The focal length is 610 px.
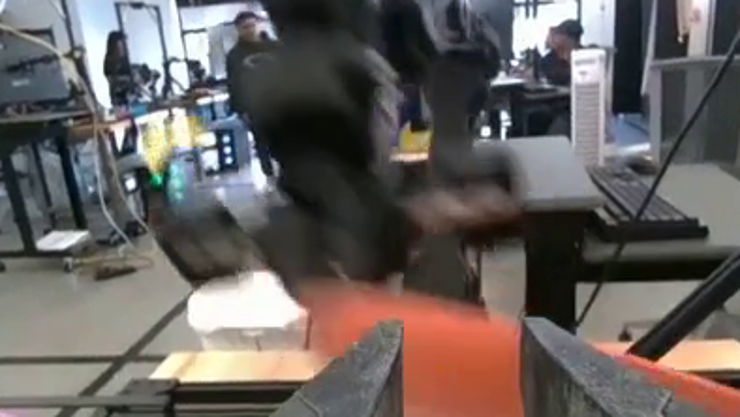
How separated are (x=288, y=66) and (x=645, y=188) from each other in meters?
0.955

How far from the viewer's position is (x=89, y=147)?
424.5cm

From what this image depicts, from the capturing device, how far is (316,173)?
29.8cm

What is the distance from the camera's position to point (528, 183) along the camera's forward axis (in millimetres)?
988

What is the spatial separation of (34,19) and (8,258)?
176.4 cm

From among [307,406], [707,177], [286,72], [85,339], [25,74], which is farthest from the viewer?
[25,74]

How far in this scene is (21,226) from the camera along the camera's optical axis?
3.904 meters

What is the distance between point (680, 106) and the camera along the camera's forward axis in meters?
1.937

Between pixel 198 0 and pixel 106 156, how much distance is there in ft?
5.558

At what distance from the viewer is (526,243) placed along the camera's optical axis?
2.954 feet

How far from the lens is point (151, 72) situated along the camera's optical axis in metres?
5.042

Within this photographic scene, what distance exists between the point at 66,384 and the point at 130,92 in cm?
303.1

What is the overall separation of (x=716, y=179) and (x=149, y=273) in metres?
3.229

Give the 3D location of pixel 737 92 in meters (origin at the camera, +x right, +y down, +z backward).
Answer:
(1.158, -0.365, -1.860)

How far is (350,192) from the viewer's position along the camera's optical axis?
0.967 feet

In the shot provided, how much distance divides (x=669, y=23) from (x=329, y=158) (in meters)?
5.895

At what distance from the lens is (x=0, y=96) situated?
379.8 centimetres

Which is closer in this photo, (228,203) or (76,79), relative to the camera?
(228,203)

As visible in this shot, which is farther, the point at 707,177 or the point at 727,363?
the point at 707,177

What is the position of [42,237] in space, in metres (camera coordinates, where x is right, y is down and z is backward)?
(-2.084, 0.193, -3.995)

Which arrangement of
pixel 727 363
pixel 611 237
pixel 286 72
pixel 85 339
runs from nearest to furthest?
pixel 286 72 < pixel 727 363 < pixel 611 237 < pixel 85 339

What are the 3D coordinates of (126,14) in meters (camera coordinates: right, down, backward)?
(-1.932, -1.544, -5.082)

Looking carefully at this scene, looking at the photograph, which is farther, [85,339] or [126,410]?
[85,339]
